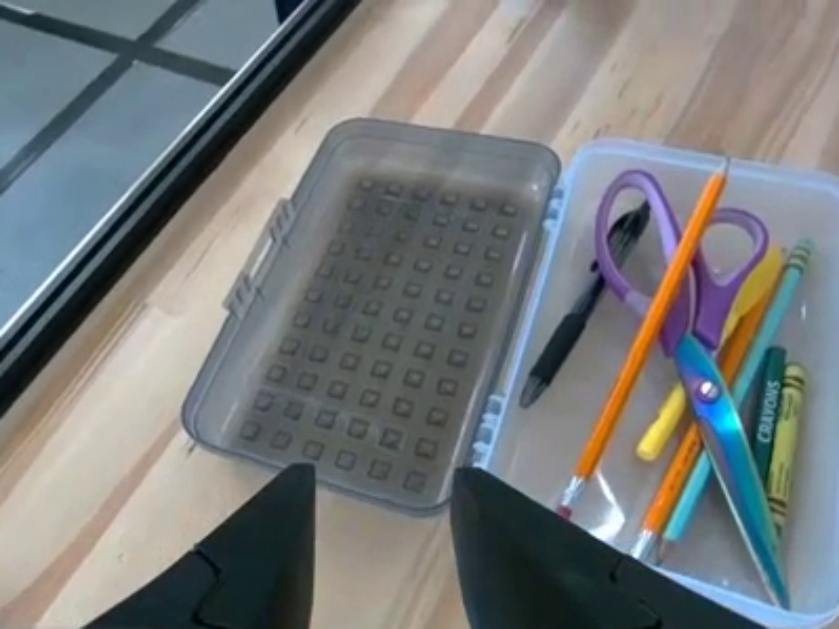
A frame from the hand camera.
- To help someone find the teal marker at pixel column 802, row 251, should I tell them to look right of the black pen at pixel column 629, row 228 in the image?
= yes
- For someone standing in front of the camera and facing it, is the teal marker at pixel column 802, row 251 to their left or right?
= left
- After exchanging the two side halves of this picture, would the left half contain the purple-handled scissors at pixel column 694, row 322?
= yes
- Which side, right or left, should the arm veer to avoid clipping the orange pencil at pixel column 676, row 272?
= left
